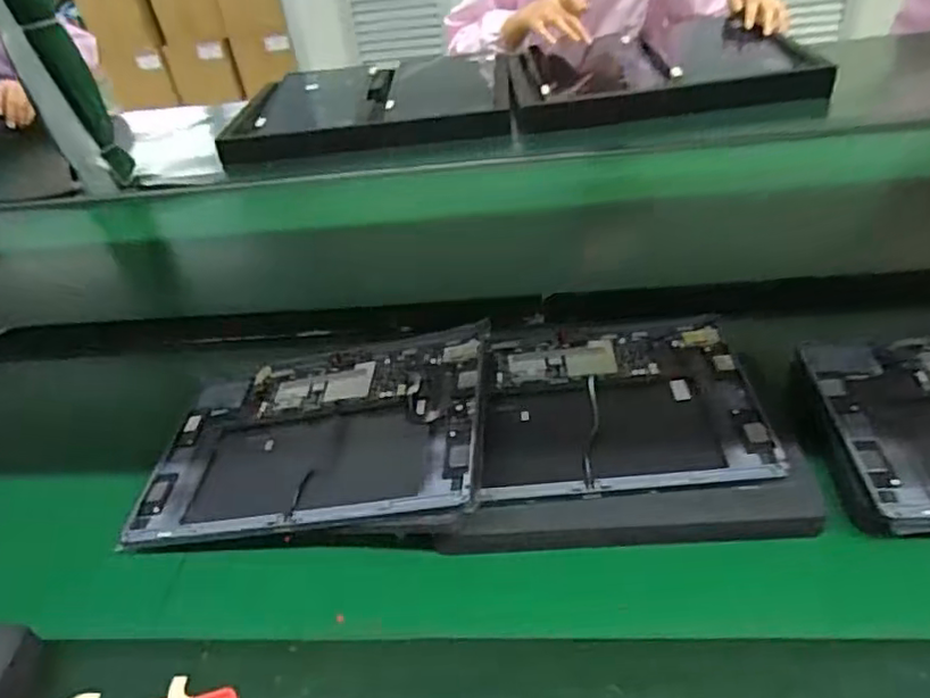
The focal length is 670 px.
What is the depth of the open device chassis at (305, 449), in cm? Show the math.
Edges: (121, 544), (487, 323)
Physical size: about 31.6 cm
Size in the image = sqrt((487 - 121)^2 + (544 - 323)^2) = 428 px
Distance from the camera = focal length * physical size / size in the image = 670 * 31.6 / 428 = 49.5 cm
